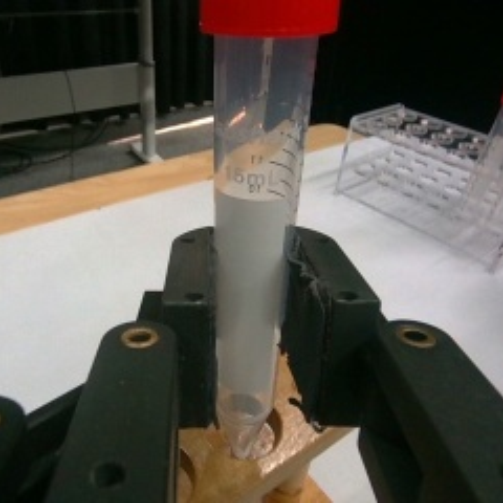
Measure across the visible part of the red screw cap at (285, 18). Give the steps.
Actual size ≈ 2.0 cm
Opposite edges: (202, 18), (338, 18)
Size in the image = 338 - 202 = 136 px
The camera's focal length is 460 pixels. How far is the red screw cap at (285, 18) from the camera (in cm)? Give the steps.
Distance from the camera = focal length * actual size / size in the image = 460 * 2.0 / 136 = 6.8 cm
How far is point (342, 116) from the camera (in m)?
1.327
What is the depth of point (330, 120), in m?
1.374
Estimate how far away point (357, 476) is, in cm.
20.9
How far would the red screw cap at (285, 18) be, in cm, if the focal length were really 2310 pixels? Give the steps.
Distance from the camera = focal length * actual size / size in the image = 2310 * 2.0 / 136 = 34.0 cm
